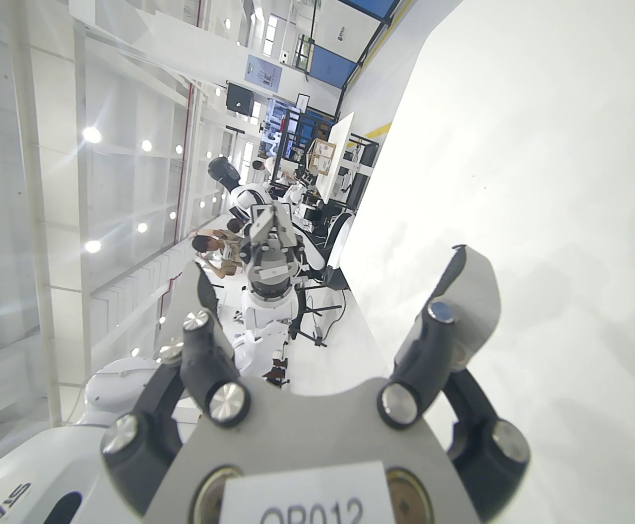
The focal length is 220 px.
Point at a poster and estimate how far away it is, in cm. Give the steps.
Location: (263, 73)
Opposite edges: (246, 67), (279, 80)
Size in the image = sqrt((279 - 246)^2 + (80 - 67)^2) = 35 px
Physical size: about 59.1 cm
Depth = focal length * physical size / size in the image = 220 * 59.1 / 35 = 371.5 cm
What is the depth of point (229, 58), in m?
3.75
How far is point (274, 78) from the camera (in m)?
4.05
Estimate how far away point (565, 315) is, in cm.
15.8
